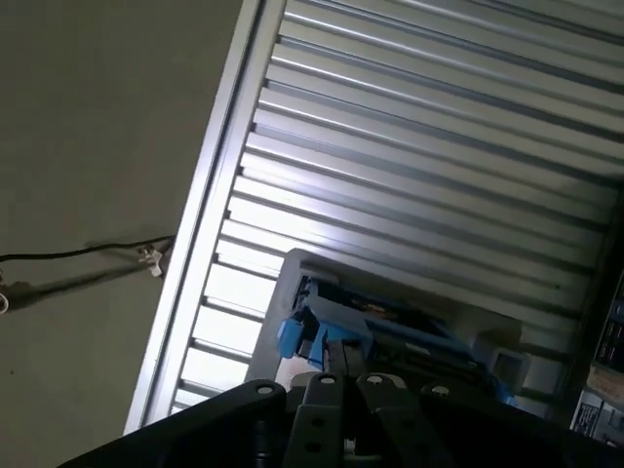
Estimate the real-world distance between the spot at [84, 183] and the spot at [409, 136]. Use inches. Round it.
About 44 in.
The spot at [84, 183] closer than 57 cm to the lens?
No.
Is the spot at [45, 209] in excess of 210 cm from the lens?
No.
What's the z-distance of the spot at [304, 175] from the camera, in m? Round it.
About 0.34 m.
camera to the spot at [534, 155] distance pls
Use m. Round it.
About 0.33 m.
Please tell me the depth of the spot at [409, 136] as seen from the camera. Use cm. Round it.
About 33 cm.
